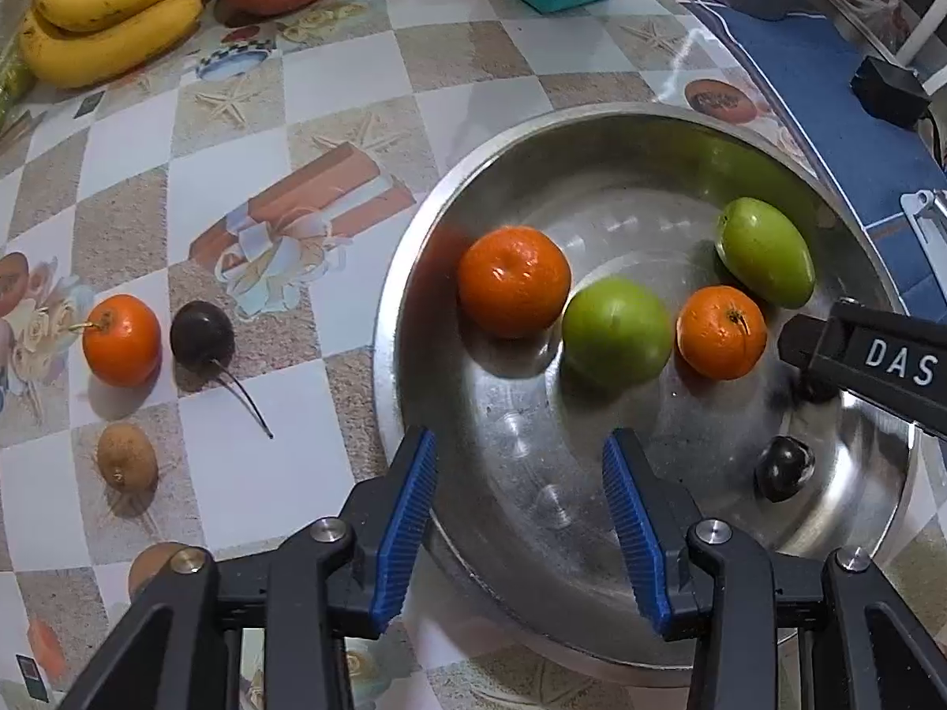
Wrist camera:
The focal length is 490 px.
Which 3D move takes the green fruit at <763, 248> to the tangerine at <513, 277>, stated as camera left/right, up/down and forward/back distances?
A: right by 10.3 centimeters, down by 1.5 centimeters, back by 2.4 centimeters B: left by 10.3 centimeters, down by 1.5 centimeters, back by 2.4 centimeters
-> B
Right or left? Which way must the brown fruit at <127, 458> be moved for it to appear horizontally centred in the photo?
A: right B: left
-> A
In the robot's view, is the tangerine narrower than 8 centimeters?
A: Yes B: No
-> A
Image-space vertical direction of the tangerine relative to the brown fruit at <127, 458>: up or down?
A: down B: up
-> B
